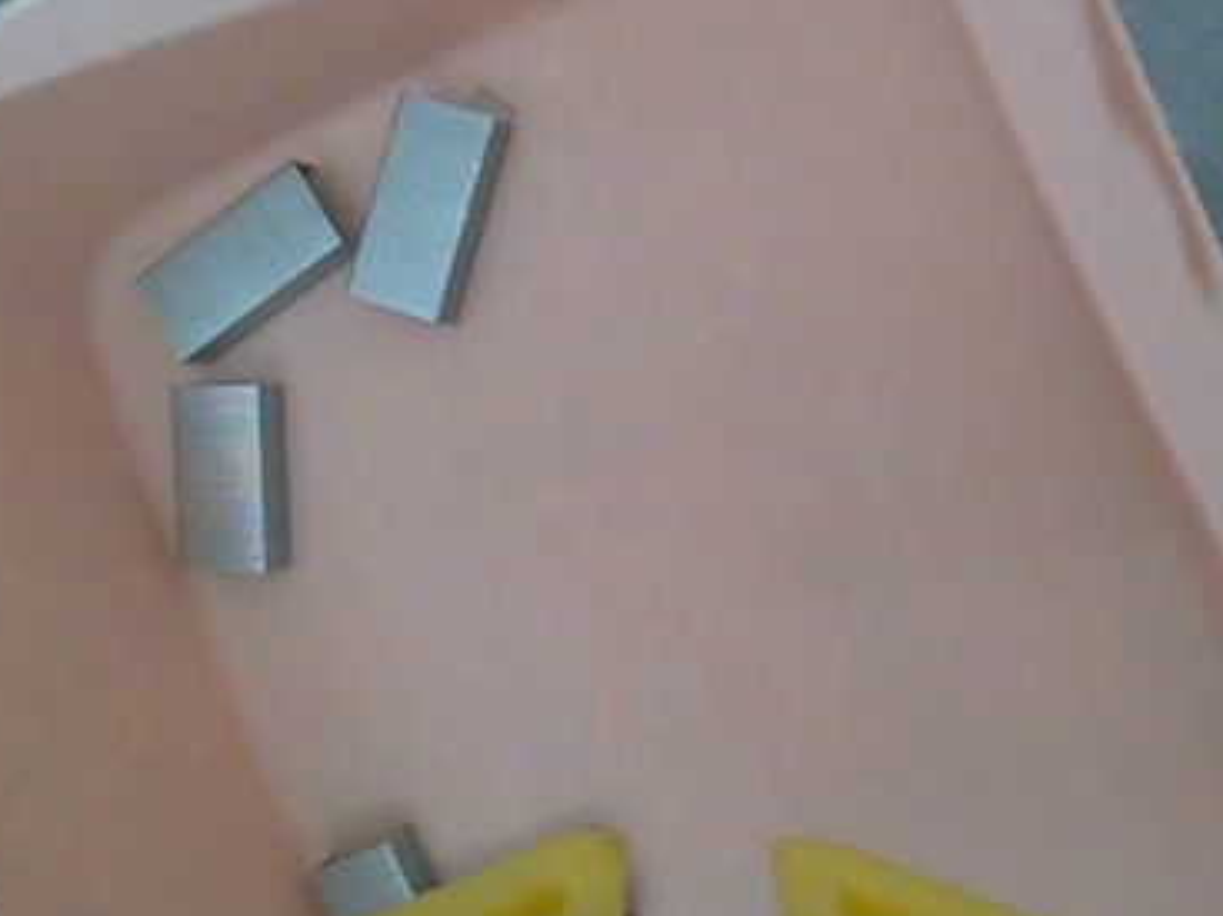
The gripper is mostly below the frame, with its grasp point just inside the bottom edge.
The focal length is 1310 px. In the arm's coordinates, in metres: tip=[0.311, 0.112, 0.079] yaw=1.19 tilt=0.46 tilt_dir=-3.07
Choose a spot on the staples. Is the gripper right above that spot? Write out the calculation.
Staples: at (241, 264)
Where the gripper would land: (825, 684)
Error right in the image ~ -0.073 m
Error up in the image ~ 0.050 m
Image right, in the arm's axes = (cos(yaw), sin(yaw)) = (cos(1.19), sin(1.19)) = (0.372, 0.928)
Image up, in the arm's axes = (-sin(yaw), cos(yaw)) = (-0.928, 0.372)
Move = error right * image right + error up * image up = -0.073 * (0.372, 0.928) + 0.050 * (-0.928, 0.372) = (-0.074, -0.049) m
Target = tip + move = (0.311, 0.112) + (-0.074, -0.049) = (0.237, 0.063) m
Distance to move = sqrt((-0.074)**2 + (-0.049)**2) = 0.089 m
Lined up (within 0.02 m)? 0.089 >= 0.02, so no
